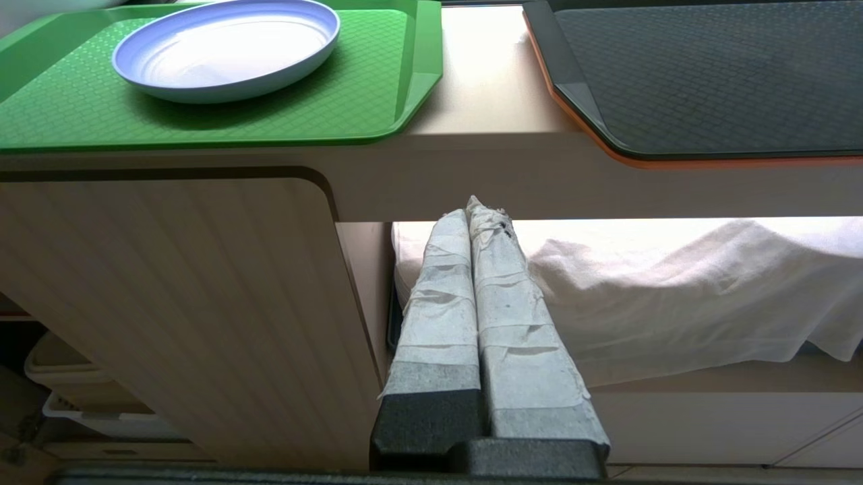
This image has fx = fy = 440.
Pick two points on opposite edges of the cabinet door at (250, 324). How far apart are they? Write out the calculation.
True span ~ 39.7 cm
Endpoints: (44, 324), (363, 324)
Span in the image = 363 - 44 = 319 px
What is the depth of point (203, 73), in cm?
38.7
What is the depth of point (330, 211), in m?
0.377
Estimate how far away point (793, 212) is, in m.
0.368
